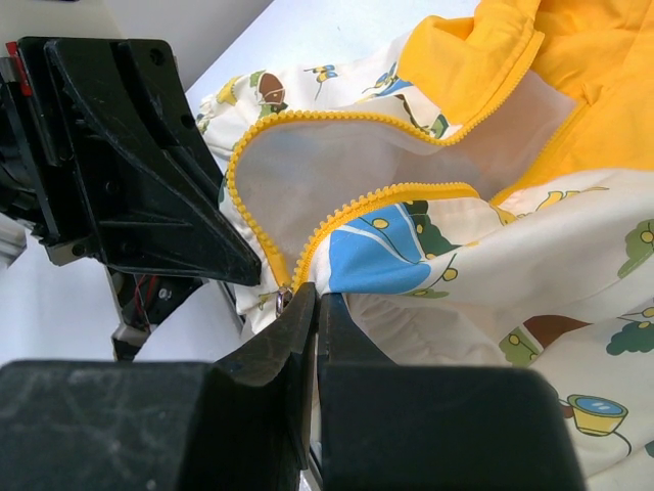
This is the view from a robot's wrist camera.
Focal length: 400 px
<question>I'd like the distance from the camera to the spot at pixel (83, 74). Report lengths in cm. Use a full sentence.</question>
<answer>From where the picture was taken, the spot at pixel (83, 74) is about 16.3 cm away.</answer>
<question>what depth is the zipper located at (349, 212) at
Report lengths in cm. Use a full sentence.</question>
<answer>The zipper located at (349, 212) appears at a camera distance of 15.2 cm.</answer>
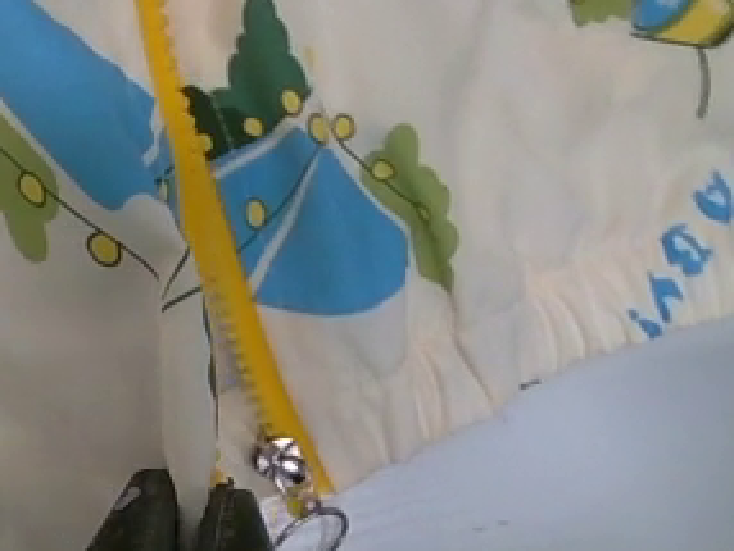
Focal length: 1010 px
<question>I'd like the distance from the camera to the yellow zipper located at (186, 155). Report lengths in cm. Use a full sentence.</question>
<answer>From where the picture was taken, the yellow zipper located at (186, 155) is about 19.5 cm away.</answer>
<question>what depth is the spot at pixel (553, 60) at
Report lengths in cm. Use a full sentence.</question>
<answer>The spot at pixel (553, 60) appears at a camera distance of 24.5 cm.</answer>
